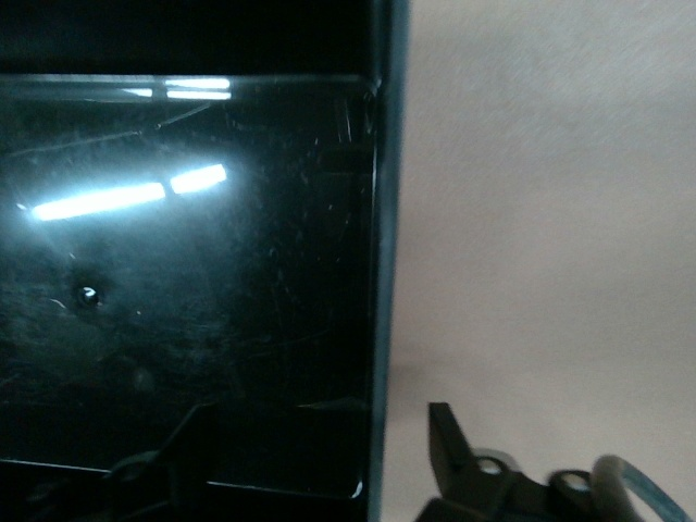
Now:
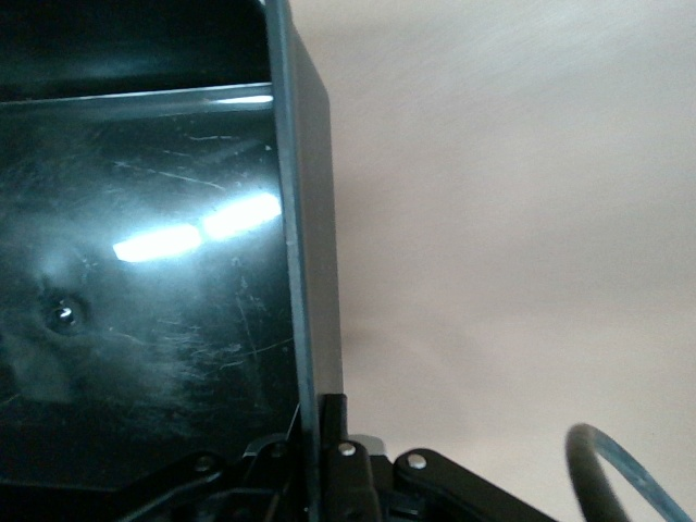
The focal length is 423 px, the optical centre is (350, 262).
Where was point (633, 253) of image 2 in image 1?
out of view
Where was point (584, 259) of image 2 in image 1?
out of view
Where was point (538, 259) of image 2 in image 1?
[671, 250]
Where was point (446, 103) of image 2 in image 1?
[574, 49]
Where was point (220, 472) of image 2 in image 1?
on the gripper
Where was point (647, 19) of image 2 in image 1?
out of view
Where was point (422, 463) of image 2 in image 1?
on the gripper
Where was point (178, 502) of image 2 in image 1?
on the gripper
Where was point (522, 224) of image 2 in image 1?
[654, 204]
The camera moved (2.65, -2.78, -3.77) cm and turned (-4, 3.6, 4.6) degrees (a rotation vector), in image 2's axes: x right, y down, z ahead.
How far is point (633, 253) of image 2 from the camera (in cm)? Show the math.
Match in image 1: out of view, so can't triangulate
Depth by eye ~ 23.0 cm
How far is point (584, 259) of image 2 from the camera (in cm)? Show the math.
Match in image 1: out of view, so can't triangulate
Depth by eye ~ 23.1 cm
